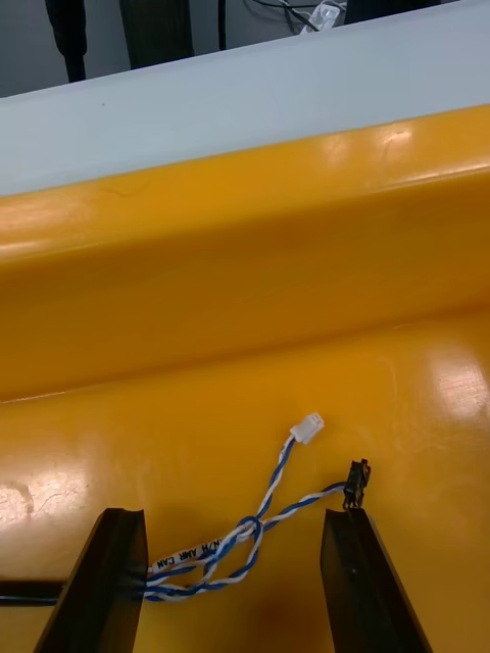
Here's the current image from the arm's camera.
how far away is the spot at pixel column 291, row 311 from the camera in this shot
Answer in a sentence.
From where the picture was taken, the spot at pixel column 291, row 311 is about 10.4cm away.

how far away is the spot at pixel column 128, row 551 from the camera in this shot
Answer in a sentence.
From where the picture was taken, the spot at pixel column 128, row 551 is about 8.5cm away.

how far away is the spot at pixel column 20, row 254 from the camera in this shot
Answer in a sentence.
From where the picture was taken, the spot at pixel column 20, row 254 is about 6.9cm away.

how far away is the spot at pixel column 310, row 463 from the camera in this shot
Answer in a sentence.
From where the picture was taken, the spot at pixel column 310, row 463 is about 11.4cm away.

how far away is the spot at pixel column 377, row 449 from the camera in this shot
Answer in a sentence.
From where the picture was taken, the spot at pixel column 377, row 449 is about 11.4cm away.

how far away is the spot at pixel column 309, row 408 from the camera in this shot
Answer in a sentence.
From where the picture was taken, the spot at pixel column 309, row 408 is about 11.9cm away.

